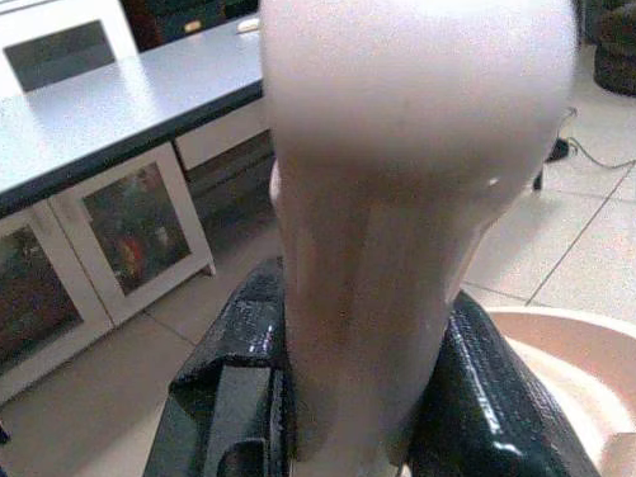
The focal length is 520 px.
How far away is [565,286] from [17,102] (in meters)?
1.177

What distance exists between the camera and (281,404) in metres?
0.066

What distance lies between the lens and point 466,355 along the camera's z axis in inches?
2.56

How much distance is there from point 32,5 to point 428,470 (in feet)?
4.209

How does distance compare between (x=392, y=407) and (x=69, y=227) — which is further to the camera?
(x=69, y=227)

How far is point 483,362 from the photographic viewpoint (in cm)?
6.4

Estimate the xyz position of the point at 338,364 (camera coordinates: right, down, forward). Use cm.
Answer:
(0.2, 1.5, 6.1)

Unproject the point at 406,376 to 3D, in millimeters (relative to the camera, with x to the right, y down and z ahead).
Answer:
(11, 17, 62)

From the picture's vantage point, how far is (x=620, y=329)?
546 mm

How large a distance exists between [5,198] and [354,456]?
552mm

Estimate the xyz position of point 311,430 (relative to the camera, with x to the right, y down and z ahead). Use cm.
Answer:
(-0.1, 2.7, 7.1)

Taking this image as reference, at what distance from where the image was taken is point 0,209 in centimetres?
51.3

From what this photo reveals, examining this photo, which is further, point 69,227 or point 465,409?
point 69,227

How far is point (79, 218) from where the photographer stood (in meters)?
1.188

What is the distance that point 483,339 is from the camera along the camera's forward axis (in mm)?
68

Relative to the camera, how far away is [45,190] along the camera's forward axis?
539 mm

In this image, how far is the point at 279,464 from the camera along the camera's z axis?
0.209 ft

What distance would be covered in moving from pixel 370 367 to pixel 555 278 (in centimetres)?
122.5

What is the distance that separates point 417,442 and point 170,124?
23.70 inches
